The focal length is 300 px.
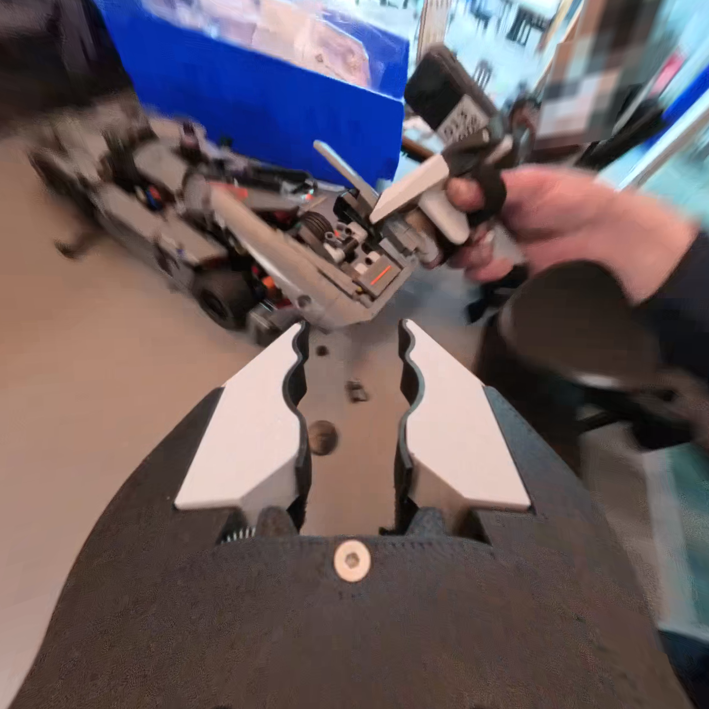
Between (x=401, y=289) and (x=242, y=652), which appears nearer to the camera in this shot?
(x=242, y=652)

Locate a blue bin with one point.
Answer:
[268, 96]

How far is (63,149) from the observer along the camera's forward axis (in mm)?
220

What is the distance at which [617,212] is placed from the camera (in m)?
0.215

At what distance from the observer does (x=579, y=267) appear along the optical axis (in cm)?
22.4

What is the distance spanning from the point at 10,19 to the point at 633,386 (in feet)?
1.849

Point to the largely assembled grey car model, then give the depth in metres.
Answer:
(161, 215), 0.210 metres

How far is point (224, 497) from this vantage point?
0.062m

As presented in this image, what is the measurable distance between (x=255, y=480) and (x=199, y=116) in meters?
0.409

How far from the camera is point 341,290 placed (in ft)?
0.549

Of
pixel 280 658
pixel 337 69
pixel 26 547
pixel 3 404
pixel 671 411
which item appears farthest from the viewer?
pixel 337 69

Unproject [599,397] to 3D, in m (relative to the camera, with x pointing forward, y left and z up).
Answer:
(0.264, -0.217, -0.039)

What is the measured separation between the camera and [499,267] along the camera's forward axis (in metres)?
0.253

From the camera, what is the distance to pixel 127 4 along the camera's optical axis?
254mm

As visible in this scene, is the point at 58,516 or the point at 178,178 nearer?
the point at 58,516

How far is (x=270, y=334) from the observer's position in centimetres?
21.4

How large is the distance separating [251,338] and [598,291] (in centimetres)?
26.2

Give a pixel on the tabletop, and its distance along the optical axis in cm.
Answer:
(76, 383), 18.7 cm

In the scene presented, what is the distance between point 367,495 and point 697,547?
5.226 ft

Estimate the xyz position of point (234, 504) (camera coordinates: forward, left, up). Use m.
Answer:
(0.062, 0.025, -0.031)
